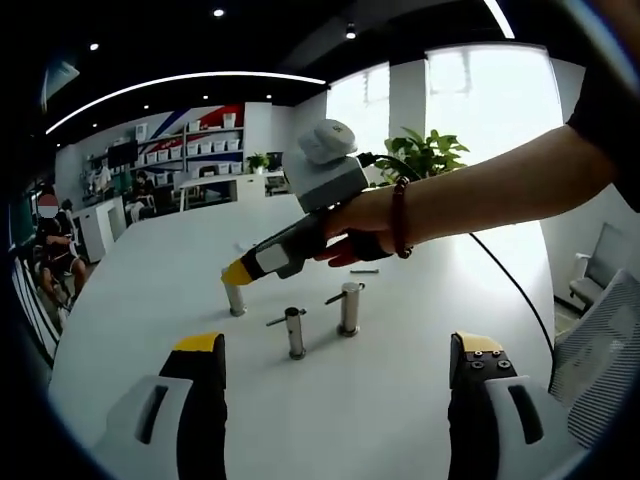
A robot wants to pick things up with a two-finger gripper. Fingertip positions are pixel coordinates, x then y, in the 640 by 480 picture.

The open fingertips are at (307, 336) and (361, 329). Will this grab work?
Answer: No

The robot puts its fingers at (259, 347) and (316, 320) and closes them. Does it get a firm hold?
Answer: Yes

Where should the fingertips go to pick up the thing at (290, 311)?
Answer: [[271, 356], [317, 318]]

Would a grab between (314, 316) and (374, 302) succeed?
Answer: Yes

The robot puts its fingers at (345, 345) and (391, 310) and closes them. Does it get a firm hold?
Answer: No

